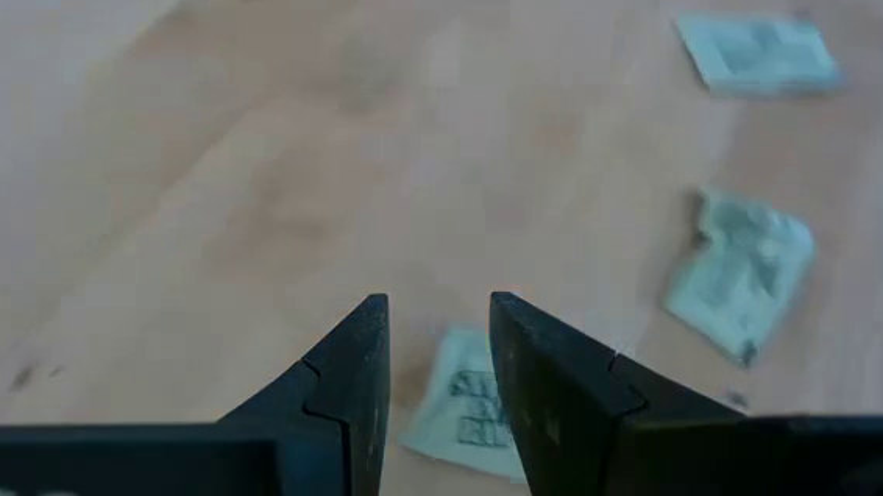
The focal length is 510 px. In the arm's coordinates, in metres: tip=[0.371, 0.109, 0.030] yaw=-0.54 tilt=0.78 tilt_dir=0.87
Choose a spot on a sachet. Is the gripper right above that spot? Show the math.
Sachet: pixel (467, 418)
Spot straight below the gripper: (407, 339)
Offset right in the image ≈ 0.015 m
Offset up in the image ≈ -0.021 m
Image right, in the arm's axes = (cos(yaw), sin(yaw)) = (cos(-0.54), sin(-0.54)) = (0.858, -0.514)
Image up, in the arm's axes = (-sin(yaw), cos(yaw)) = (0.514, 0.858)
Move = offset right × image right + offset up × image up = 0.015 × (0.858, -0.514) + (-0.021) × (0.514, 0.858) = (0.002, -0.026) m
Goal = tip + move = (0.371, 0.109) + (0.002, -0.026) = (0.373, 0.083) m
Distance to move = √(0.002² + (-0.026)²) = 0.026 m
Lined up (within 0.02 m)? 0.026 ≥ 0.02, so no
